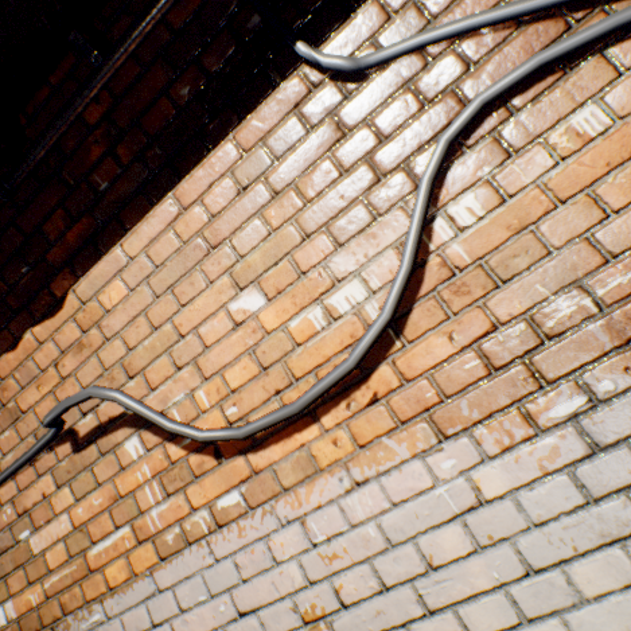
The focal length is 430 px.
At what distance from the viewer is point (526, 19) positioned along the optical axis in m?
1.19

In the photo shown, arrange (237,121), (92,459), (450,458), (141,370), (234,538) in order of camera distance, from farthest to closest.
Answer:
(92,459) > (141,370) > (234,538) > (237,121) > (450,458)

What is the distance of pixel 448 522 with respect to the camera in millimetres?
1320

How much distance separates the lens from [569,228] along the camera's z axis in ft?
3.93

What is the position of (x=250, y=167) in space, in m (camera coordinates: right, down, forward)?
(-0.23, -0.52, 1.45)

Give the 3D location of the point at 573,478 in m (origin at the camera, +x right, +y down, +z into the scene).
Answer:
(0.65, 0.40, 1.21)

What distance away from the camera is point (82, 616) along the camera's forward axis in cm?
184

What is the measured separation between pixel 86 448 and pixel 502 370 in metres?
1.65

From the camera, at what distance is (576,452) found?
1.21m

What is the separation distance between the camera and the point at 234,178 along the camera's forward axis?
1.47 meters

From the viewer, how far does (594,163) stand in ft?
3.85

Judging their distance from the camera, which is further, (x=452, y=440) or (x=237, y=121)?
(x=237, y=121)

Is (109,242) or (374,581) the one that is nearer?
(374,581)

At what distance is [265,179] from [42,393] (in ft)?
4.60

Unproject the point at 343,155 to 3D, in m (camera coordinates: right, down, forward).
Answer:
(0.09, -0.52, 1.37)

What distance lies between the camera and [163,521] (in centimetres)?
169

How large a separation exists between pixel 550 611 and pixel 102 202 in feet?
6.18

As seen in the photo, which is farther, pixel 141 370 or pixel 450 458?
pixel 141 370

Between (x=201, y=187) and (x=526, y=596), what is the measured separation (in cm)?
155

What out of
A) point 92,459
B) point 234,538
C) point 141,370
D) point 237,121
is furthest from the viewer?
point 92,459

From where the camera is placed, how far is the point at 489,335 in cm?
127

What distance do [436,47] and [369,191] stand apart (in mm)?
458

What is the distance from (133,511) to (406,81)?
1.86 metres
